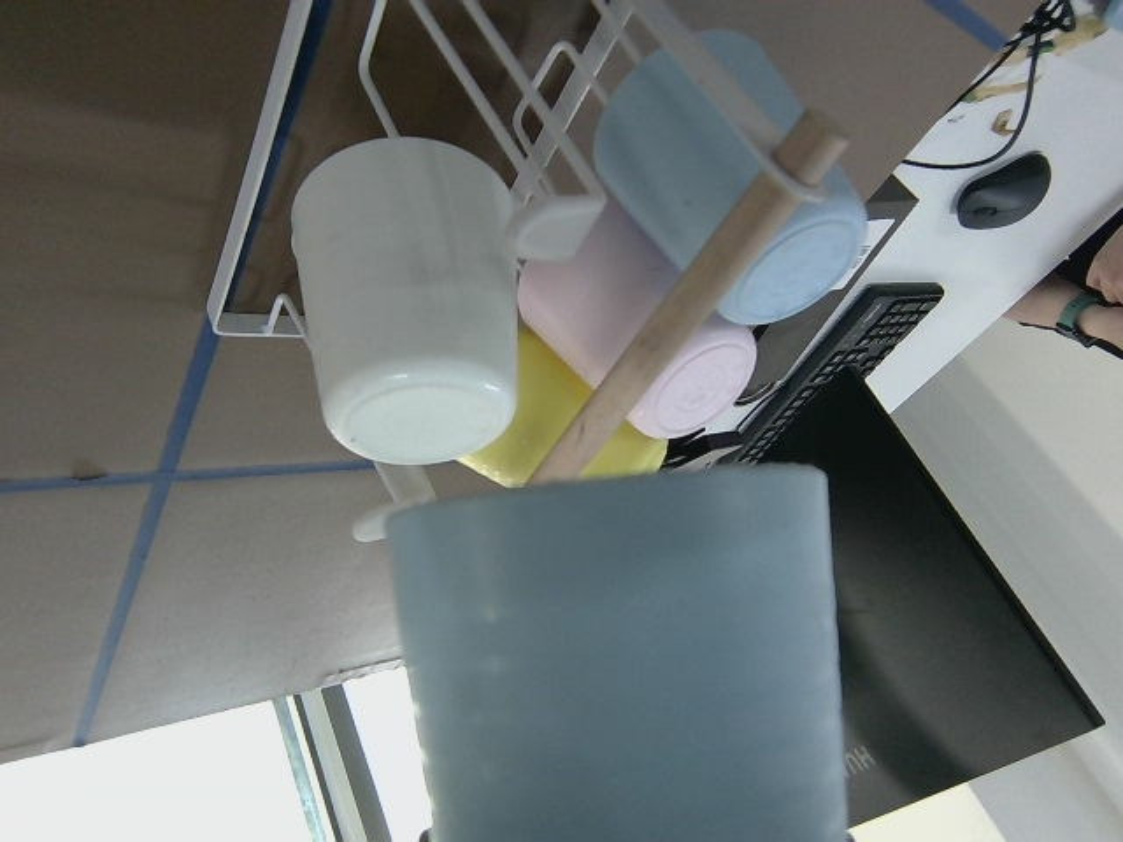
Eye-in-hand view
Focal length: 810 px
Determine the length of the cup @ (399, 218).
Options: 15.1 cm | 6.7 cm | 10.0 cm
-> 10.0 cm
Please tell me the depth of the cup @ (399, 218) as seen from the camera.
Options: 49.6 cm | 104.0 cm | 23.6 cm | 11.3 cm
-> 23.6 cm
Do you know how wide the cup @ (399, 218) is?
Options: 12.5 cm | 6.2 cm
-> 6.2 cm
